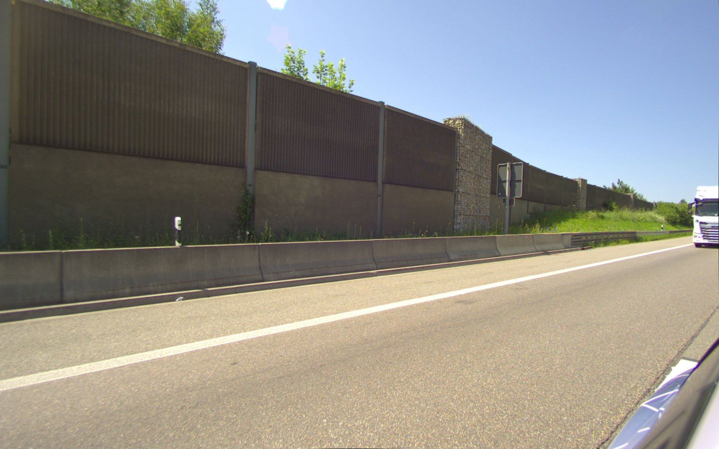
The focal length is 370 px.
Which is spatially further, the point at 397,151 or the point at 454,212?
the point at 454,212

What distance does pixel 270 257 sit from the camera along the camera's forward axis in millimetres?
8575

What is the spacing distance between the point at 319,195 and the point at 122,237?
548 centimetres

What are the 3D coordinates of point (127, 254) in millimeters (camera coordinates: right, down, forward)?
(-4127, 593, 6760)

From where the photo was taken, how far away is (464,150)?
1681cm

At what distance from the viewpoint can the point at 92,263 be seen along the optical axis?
6.40 m

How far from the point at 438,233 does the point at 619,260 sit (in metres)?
6.74

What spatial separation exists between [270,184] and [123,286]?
193 inches

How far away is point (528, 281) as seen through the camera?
9.25 m

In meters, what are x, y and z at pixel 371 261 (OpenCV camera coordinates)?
(0.46, 1.13, 10.44)

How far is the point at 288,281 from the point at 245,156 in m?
3.80

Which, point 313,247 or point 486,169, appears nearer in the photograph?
point 313,247

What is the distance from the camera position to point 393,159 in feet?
45.7

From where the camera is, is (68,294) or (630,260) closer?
(68,294)

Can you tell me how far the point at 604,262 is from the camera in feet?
43.7

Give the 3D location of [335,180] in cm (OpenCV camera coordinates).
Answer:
(-63, -125, 1210)

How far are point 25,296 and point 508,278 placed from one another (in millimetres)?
9805

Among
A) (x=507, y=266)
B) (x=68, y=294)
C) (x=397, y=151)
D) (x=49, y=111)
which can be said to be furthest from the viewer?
(x=397, y=151)

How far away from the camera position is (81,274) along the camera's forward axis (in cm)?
629

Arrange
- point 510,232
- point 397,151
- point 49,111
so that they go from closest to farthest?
1. point 49,111
2. point 397,151
3. point 510,232

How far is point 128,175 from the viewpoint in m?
8.38

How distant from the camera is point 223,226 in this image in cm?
978

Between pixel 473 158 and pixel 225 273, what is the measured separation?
543 inches
